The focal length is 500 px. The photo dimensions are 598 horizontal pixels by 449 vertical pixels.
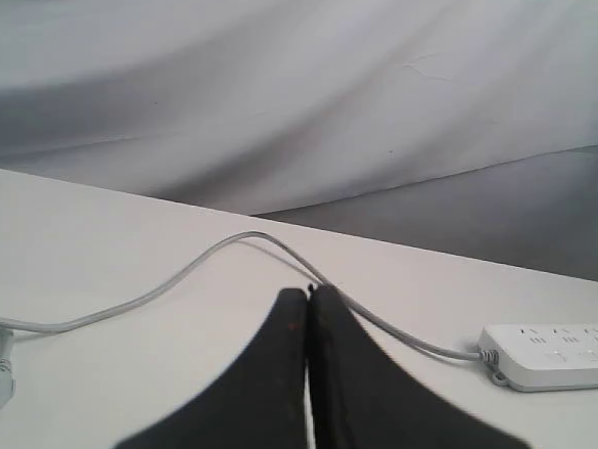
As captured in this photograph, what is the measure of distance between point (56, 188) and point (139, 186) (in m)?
0.247

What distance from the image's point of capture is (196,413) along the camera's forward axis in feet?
0.216

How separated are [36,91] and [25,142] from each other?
0.095m

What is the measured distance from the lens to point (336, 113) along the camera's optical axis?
0.899m

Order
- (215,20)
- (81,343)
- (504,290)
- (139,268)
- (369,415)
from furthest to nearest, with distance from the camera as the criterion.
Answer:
(215,20), (504,290), (139,268), (81,343), (369,415)

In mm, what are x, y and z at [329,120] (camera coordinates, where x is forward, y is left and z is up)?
(903, -55, 189)

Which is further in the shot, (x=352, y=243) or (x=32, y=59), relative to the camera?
(x=32, y=59)

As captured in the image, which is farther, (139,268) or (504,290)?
(504,290)

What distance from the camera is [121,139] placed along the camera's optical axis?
897mm

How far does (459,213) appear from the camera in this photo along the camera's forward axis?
3.245 ft

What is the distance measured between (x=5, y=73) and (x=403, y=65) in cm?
67.0

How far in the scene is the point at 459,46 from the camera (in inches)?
33.97

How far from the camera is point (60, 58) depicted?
836 millimetres

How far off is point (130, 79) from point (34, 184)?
0.855 ft

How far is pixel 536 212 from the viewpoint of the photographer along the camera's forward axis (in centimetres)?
99.2

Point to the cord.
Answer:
(181, 277)

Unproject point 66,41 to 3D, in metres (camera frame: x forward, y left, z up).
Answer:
(0.826, 0.379, 0.300)

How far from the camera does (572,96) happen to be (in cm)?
90.2
